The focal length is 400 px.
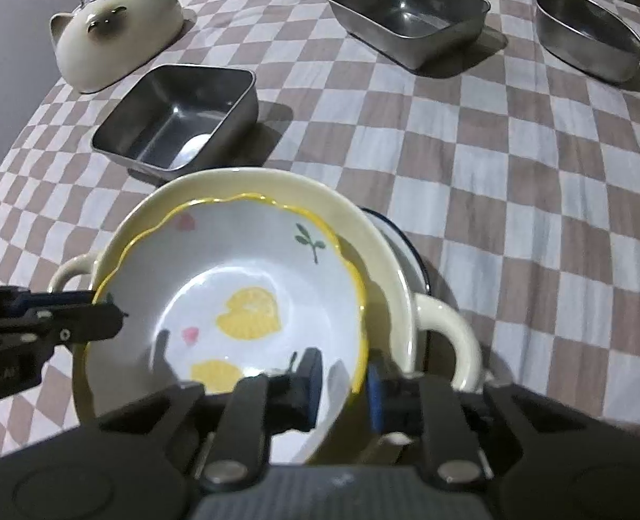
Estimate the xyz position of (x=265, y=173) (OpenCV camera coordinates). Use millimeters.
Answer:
(-27, -42, 187)

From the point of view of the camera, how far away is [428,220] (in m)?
0.241

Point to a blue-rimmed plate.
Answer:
(409, 247)

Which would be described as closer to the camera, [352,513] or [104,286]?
[352,513]

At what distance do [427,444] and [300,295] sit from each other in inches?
5.00

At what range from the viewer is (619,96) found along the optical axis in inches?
9.93

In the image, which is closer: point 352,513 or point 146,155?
point 352,513

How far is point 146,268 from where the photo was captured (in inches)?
7.99

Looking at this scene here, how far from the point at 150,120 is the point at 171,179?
117 mm

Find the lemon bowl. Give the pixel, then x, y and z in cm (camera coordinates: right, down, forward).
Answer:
[237,300], at (-4.2, 2.0, 19.5)

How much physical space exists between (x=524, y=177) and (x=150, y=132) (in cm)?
32.1

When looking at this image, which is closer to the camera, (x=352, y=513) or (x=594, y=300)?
(x=352, y=513)

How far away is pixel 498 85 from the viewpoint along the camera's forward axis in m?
0.280

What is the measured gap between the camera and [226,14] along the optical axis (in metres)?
0.424

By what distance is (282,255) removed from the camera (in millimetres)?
190

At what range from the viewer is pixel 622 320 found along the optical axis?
0.606 feet

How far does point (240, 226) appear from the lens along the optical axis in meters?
0.195

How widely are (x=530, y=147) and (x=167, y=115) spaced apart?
1.051 ft

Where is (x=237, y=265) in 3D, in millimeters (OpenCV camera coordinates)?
(-43, 3, 200)
